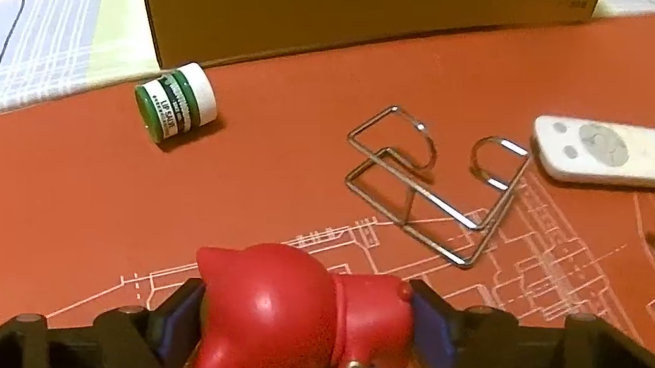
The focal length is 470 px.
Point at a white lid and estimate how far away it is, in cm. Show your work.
Location: (194, 74)
Endpoints: (188, 64), (212, 120)
Size in the image = √((212 − 188)² + (120 − 64)²) = 61 px
Real size ≈ 3.0 cm
Depth = focal length × real size / size in the image = 470 × 3.0 / 61 = 23.1 cm
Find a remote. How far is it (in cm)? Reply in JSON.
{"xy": [574, 149], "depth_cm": 20.9}
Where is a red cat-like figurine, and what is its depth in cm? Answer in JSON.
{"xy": [282, 320], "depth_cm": 11.7}
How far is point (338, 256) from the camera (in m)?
0.187
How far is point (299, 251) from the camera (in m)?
0.133
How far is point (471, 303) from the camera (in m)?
0.173
